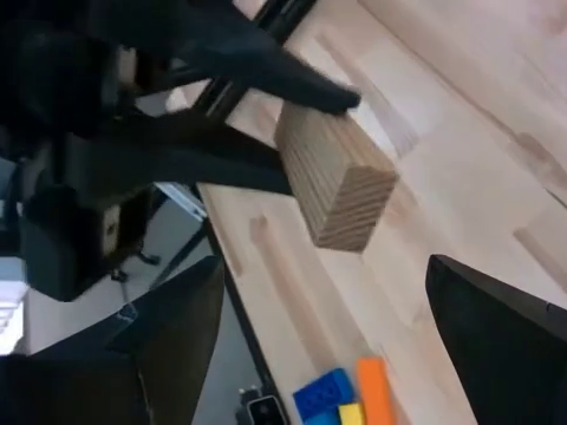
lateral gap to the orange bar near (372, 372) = right 6 cm
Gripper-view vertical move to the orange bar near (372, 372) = down
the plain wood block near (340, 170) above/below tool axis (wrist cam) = up 3 cm
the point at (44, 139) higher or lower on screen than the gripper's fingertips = higher
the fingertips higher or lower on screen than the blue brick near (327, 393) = higher
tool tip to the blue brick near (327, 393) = 33 cm
